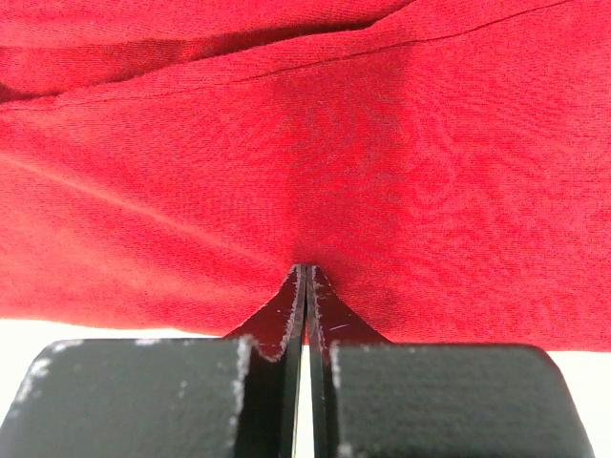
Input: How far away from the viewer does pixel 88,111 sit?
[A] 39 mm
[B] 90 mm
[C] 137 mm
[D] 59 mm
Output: C
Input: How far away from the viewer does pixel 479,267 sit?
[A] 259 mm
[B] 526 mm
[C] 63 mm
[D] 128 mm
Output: D
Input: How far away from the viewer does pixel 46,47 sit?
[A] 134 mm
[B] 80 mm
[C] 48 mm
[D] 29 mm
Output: A
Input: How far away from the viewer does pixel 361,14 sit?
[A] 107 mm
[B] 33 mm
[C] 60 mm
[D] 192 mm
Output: A
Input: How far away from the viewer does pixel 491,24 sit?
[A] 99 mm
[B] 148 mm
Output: A
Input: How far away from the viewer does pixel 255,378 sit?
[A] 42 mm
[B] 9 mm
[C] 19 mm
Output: A
